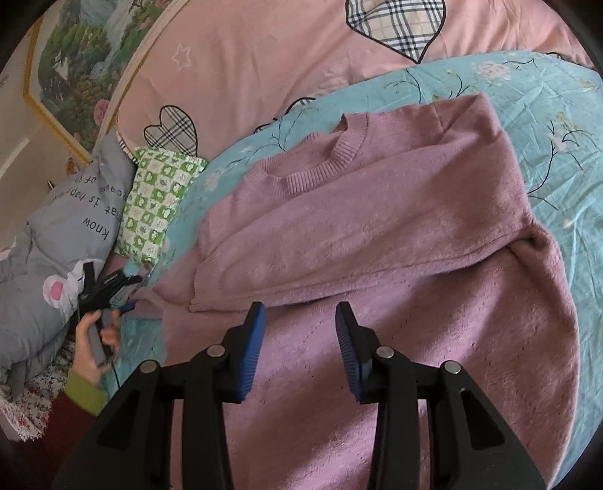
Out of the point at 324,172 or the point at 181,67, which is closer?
the point at 324,172

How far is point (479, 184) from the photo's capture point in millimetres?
141

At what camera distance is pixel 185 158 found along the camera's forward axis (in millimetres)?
530

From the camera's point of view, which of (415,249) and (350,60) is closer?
(415,249)

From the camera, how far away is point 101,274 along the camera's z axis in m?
0.502

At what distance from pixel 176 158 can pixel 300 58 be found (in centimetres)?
40.8

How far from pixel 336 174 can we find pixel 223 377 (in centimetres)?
23.7

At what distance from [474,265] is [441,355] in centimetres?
6.9

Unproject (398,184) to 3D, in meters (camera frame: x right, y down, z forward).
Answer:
(0.097, -0.064, 0.204)

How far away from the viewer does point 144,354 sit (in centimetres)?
33.2

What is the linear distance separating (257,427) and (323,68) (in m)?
0.498

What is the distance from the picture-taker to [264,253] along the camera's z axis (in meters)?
0.268

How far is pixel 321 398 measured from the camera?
0.148 m

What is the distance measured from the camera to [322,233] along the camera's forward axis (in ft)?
0.773

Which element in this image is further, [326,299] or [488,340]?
[326,299]

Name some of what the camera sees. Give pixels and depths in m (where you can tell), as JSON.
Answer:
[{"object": "ribbed round collar", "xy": [320, 166], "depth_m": 0.267}, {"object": "grey printed pillow", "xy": [68, 226]}]

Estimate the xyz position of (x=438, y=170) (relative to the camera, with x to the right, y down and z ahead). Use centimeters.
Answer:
(13.2, -7.6, 18.2)

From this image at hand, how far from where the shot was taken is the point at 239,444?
0.149m
